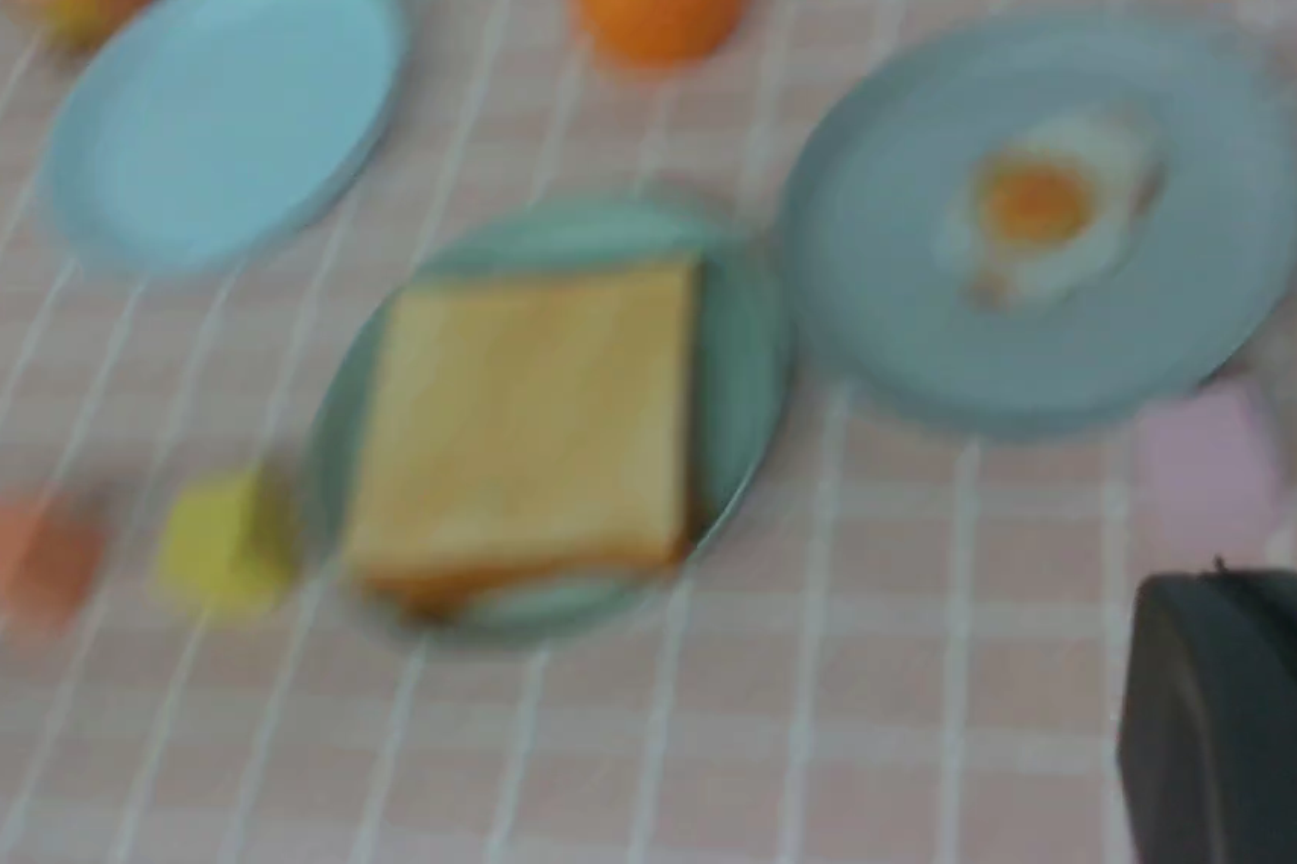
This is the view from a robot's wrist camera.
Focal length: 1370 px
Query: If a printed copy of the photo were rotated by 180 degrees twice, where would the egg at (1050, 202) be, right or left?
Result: Right.
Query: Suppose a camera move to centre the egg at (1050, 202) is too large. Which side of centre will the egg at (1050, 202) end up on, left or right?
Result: Left.
